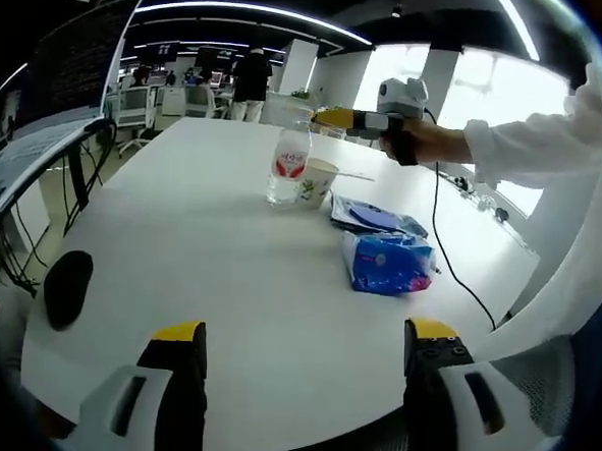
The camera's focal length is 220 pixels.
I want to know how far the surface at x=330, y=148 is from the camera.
Approx. 91.4cm.
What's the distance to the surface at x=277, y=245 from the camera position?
Approx. 30.2cm.
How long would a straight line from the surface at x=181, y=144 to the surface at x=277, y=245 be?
Approx. 50.5cm.
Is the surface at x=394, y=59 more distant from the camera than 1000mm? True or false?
True.
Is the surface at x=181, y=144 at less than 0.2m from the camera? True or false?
False.
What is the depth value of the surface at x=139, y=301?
Approx. 16.8cm.
